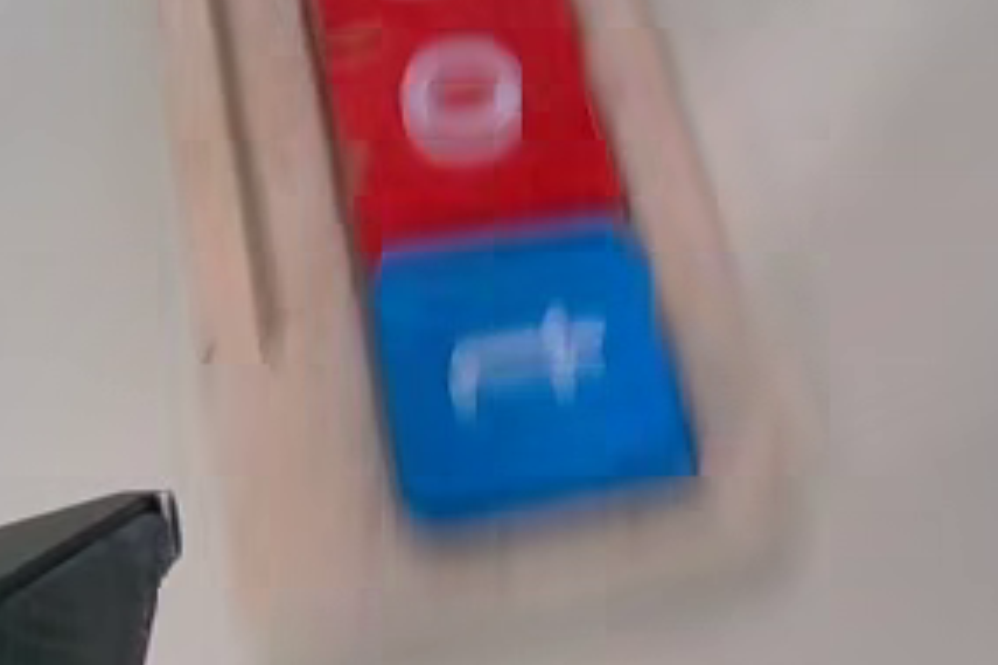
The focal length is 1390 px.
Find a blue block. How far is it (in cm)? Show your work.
Location: (530, 393)
Opposite edges: (384, 395), (662, 339)
Apparent span = √((662 − 384)² + (395 − 339)²) = 284 px
Actual span ≈ 3.1 cm
Depth = focal length × actual span / apparent span = 1390 × 3.1 / 284 = 15.2 cm
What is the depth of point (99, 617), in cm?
8.7
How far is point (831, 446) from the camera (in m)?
0.157
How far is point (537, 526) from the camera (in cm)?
15.1
